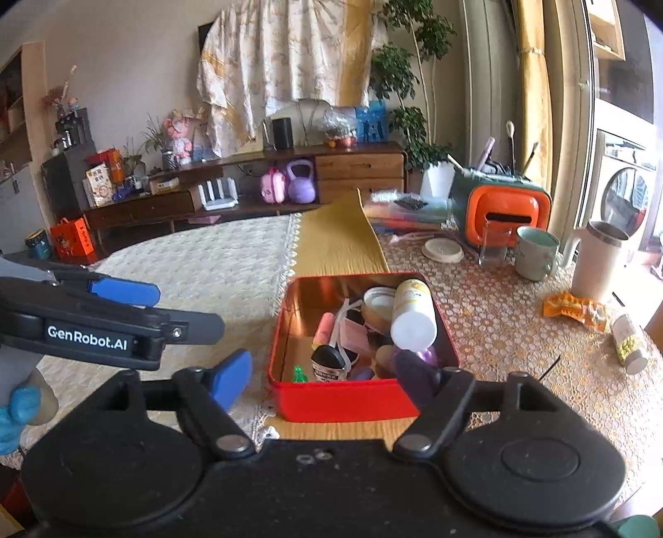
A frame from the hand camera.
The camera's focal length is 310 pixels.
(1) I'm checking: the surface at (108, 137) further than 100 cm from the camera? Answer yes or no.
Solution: yes
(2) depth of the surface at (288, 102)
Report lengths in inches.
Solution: roughly 66.8 in
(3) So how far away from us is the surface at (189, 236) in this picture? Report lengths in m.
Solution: roughly 0.741 m
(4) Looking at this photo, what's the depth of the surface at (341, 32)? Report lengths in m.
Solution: roughly 1.417 m
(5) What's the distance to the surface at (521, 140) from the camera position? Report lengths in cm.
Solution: roughly 121.8 cm
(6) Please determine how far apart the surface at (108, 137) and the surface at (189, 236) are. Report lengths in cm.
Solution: roughly 223.2 cm
